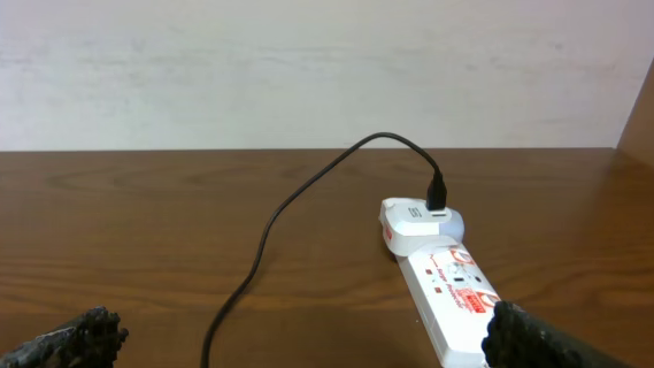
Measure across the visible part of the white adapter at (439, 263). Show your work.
Actual size ≈ 15.7 cm
Endpoints: (410, 199), (484, 362)
Size in the image = √((484 - 410)² + (362 - 199)²) = 179 px
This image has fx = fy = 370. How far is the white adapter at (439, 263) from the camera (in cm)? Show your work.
Distance from the camera = focal length · actual size / size in the image = 370 · 15.7 / 179 = 32.5 cm
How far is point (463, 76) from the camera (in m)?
0.56
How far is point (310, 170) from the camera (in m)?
0.54
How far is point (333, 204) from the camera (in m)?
0.46
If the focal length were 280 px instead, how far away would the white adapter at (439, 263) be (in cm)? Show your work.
Distance from the camera = focal length · actual size / size in the image = 280 · 15.7 / 179 = 24.6 cm
